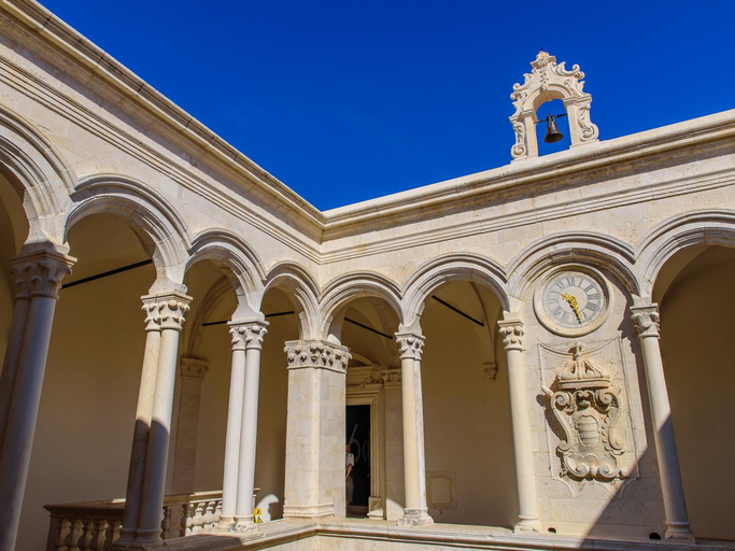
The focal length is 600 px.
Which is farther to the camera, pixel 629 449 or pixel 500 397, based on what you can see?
pixel 500 397

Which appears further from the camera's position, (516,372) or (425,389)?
(425,389)

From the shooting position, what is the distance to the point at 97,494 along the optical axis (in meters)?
9.06

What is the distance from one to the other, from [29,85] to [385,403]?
7611mm

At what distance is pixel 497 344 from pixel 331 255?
143 inches

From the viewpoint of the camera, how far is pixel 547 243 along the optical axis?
24.7 ft

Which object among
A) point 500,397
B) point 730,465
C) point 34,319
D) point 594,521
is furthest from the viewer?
point 500,397

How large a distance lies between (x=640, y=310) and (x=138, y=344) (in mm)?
7701

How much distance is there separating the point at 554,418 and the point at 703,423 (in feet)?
9.95

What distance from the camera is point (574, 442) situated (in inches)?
268

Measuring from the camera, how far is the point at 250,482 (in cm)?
720

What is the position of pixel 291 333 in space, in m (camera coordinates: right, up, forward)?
(-1.55, -1.17, 12.22)

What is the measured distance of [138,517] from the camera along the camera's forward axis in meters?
5.88

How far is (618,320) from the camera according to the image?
698 centimetres

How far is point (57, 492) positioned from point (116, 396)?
5.27ft

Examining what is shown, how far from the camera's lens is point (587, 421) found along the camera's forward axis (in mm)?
6735

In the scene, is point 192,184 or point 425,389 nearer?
point 192,184

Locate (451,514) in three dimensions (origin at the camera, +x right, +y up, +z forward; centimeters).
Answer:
(145, -413, 1035)

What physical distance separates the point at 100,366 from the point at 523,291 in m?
6.52

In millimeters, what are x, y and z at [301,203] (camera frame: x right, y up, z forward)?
(-940, 1026, 8606)

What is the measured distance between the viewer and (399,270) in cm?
844

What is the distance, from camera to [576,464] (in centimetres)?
673

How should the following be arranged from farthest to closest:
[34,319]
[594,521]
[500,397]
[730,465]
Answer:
[500,397] > [730,465] > [594,521] > [34,319]
